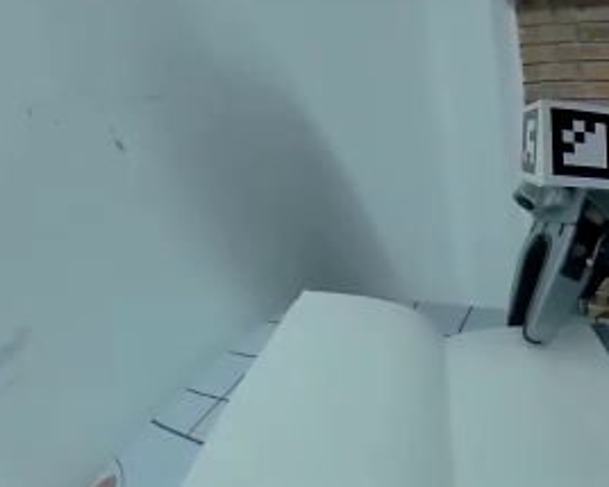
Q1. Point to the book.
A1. (455, 424)

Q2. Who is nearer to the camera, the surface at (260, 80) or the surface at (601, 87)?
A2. surface at (260, 80)

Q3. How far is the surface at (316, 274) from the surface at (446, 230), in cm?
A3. 52.4

